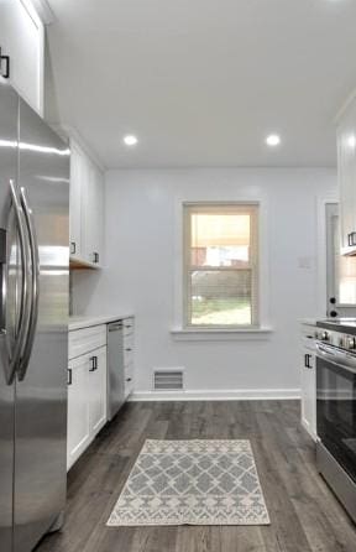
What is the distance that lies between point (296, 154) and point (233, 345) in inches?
81.7

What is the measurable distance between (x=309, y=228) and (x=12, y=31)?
12.5 feet

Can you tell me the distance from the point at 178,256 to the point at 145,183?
88cm

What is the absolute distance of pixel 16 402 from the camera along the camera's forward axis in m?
1.67

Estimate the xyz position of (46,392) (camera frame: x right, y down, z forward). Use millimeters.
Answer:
(-534, 478, 1963)

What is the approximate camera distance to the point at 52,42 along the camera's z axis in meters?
2.76

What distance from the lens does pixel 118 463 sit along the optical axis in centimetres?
310

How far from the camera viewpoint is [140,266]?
5244 millimetres

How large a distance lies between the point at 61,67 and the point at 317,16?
154 cm

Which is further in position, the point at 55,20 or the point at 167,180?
the point at 167,180

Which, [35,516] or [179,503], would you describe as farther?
[179,503]

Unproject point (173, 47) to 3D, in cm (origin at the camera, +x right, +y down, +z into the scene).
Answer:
(-2, -130, 281)

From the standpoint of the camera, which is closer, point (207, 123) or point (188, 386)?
point (207, 123)

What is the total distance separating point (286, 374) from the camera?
5.08 m

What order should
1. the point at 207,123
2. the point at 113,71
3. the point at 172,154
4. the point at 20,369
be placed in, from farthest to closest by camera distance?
1. the point at 172,154
2. the point at 207,123
3. the point at 113,71
4. the point at 20,369

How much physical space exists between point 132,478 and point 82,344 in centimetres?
86

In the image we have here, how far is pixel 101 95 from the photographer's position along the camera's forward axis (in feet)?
11.4

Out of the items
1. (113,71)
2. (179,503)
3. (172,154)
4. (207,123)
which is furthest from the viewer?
(172,154)

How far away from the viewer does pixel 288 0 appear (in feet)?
7.73

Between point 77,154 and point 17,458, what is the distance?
3.07 meters

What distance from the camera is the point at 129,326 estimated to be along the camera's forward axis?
16.0 feet

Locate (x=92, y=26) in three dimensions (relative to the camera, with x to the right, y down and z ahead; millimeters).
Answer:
(-448, -1305, 2600)

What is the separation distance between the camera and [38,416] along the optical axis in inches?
74.0
